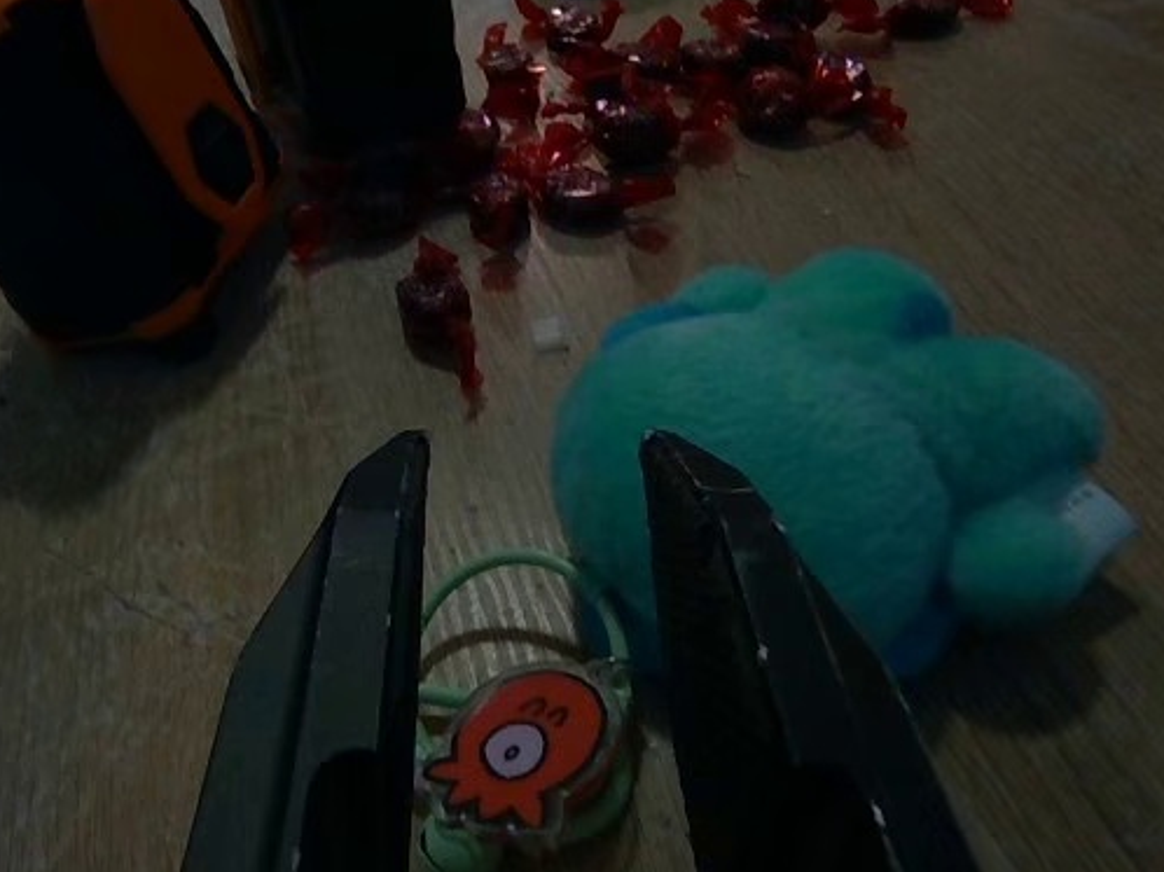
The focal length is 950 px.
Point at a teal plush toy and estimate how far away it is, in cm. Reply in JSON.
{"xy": [919, 454], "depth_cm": 14.6}
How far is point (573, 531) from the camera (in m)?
0.172
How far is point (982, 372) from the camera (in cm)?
15.3
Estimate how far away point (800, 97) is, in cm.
29.0
